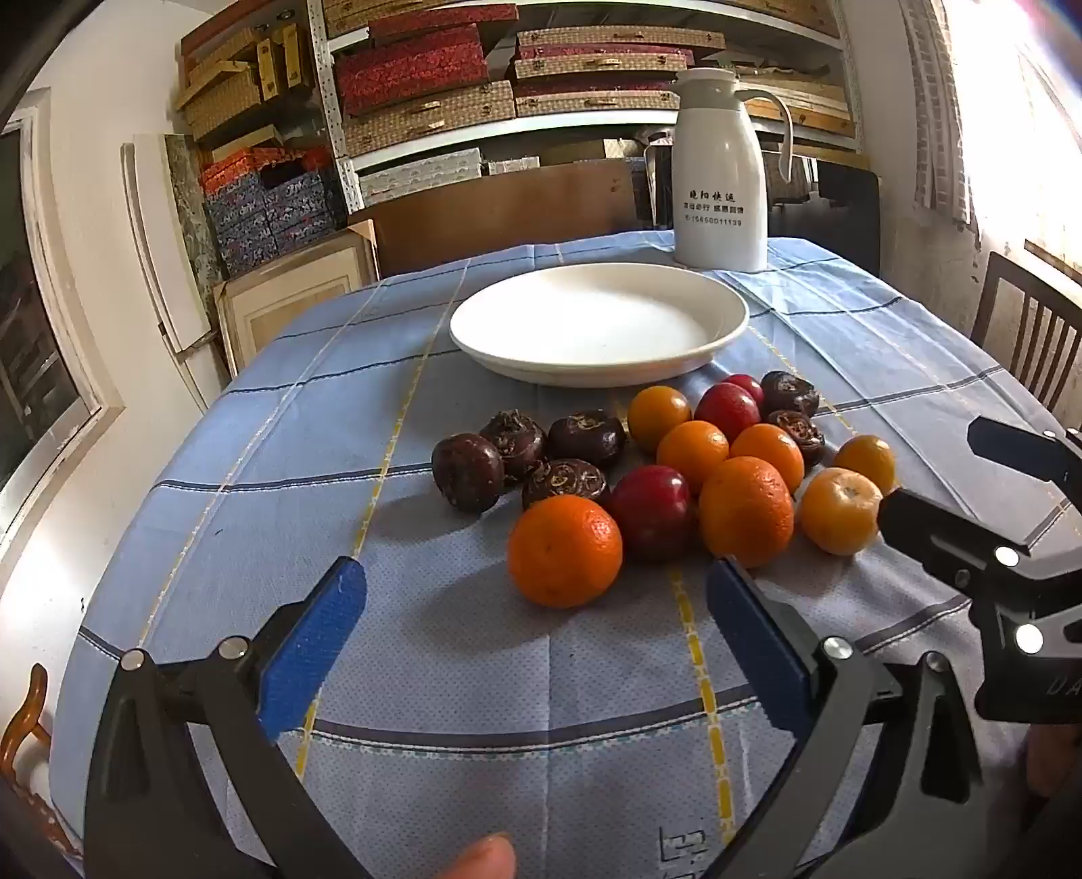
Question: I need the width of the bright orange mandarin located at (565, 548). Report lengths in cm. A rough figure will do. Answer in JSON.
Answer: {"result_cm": 4}

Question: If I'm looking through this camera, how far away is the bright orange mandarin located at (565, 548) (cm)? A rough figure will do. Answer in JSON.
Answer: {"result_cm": 15}

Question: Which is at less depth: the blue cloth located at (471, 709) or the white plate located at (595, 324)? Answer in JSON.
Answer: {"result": "blue cloth"}

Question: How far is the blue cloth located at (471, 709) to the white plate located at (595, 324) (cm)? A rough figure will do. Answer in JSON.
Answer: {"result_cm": 32}

